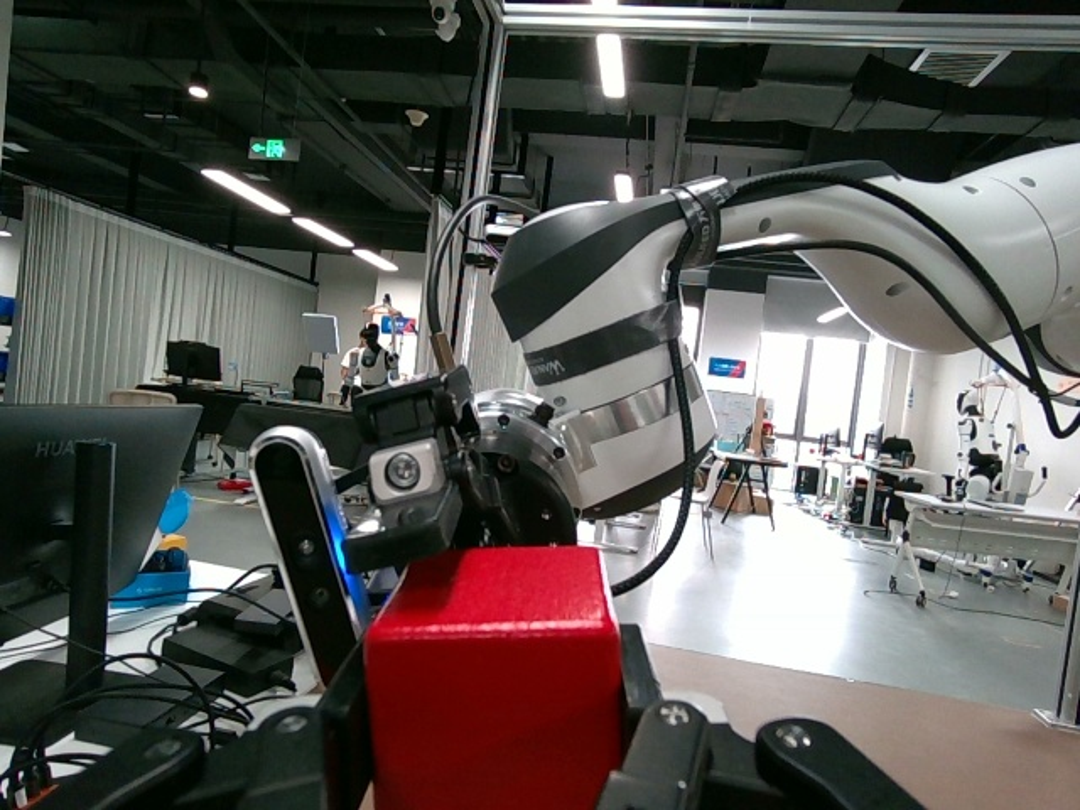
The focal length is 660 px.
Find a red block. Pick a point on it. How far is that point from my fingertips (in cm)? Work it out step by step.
Where the fingertips would meet: at (504, 659), depth ≈ 16.4 cm
Red block: at (493, 658), depth ≈ 11.9 cm
Ahead = object depth − fingertip depth = 11.9 − 16.4 = -4.5 cm
Right of the fingertips ≈ 0.1 cm
Down from the fingertips ≈ -1.7 cm
Total distance = √(ahead² + right² + down²) = √((-4.5)² + 0.1² + (-1.7)²) = 4.8 cm
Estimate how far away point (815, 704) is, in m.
1.094
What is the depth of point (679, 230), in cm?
37.5
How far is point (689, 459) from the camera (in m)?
0.359
